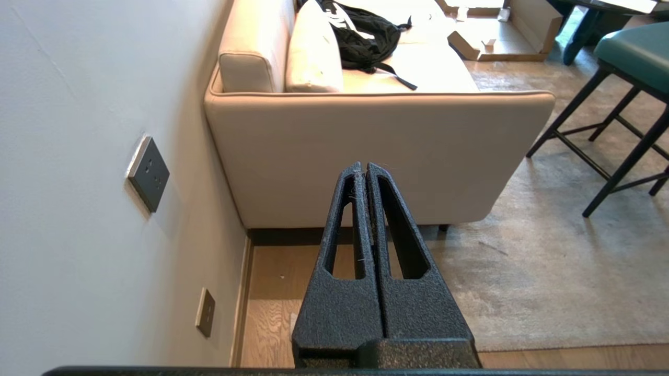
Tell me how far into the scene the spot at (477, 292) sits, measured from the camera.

about 118 cm

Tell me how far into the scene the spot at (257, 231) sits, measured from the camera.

about 132 cm

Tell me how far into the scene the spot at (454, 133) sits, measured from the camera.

about 86 cm

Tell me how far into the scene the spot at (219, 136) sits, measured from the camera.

about 82 cm

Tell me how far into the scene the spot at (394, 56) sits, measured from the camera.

about 138 cm

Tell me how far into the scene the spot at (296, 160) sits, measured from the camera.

about 90 cm

